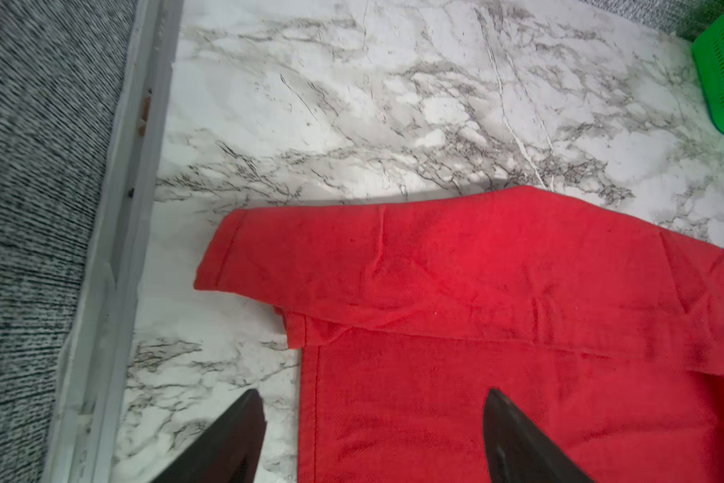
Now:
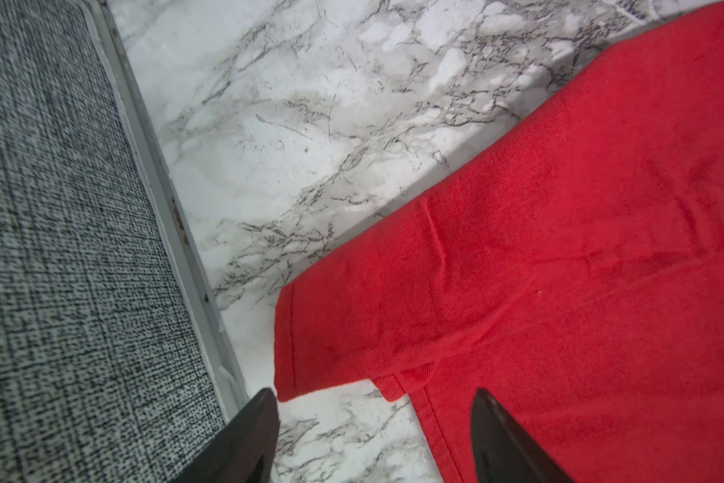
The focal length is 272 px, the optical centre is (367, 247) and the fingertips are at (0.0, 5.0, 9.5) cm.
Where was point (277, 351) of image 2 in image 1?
[211, 248]
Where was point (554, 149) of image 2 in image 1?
[477, 223]
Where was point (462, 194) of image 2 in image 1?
[411, 217]
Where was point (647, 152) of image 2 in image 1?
[525, 260]
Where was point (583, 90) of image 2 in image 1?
[503, 199]
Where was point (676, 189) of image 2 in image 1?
[534, 292]
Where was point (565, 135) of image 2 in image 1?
[486, 218]
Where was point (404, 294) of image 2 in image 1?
[339, 264]
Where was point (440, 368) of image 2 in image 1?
[341, 337]
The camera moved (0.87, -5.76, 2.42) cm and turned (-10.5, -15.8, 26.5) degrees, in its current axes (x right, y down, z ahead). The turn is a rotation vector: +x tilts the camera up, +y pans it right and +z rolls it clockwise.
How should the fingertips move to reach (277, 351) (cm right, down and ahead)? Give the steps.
In image 1: (211, 248)
Lens distortion: small
Corrected for the turn = (211, 248) rotated by (10.5, 15.8, -26.5) degrees = (301, 248)
Disparity in y = 248 - 351 = -103 px
Pixels from centre = 248 - 247 = 1 px
Depth = (focal length * move down - pixels from centre * move ahead) / disparity = (272 * (-5.76) - 1 * 2.42) / (-103) = (-1566.72 - 2.42) / (-103) = -1569.14 / (-103) = 15.2 cm
Right of the camera: about -5.1 cm
Down from the camera: about 5.5 cm
From the fingertips = (right, down, depth) - fingertips = (-5.1, 5.5, 15.2) - (0.0, 5.0, 9.5) = (-5.1, 0.5, 5.7) cm
Is that point where the fingertips would close? no
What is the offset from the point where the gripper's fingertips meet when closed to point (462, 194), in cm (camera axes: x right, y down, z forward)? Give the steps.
In image 1: (411, 217)
Lens distortion: small
Corrected for the turn = (411, 217) rotated by (10.5, 15.8, -26.5) degrees = (462, 124)
Disparity in y = 124 - 194 = -70 px
Pixels from centre = 124 - 247 = -123 px
Depth = (focal length * move down - pixels from centre * move ahead) / disparity = (272 * (-5.76) - (-123) * 2.42) / (-70) = (-1566.72 - (-297.66)) / (-70) = -1269.06 / (-70) = 18.1 cm
Right of the camera: about 6.3 cm
Down from the camera: about -3.3 cm
From the fingertips = (right, down, depth) - fingertips = (6.3, -3.3, 18.1) - (0.0, 5.0, 9.5) = (6.3, -8.3, 8.6) cm
Is that point where the fingertips would close? no
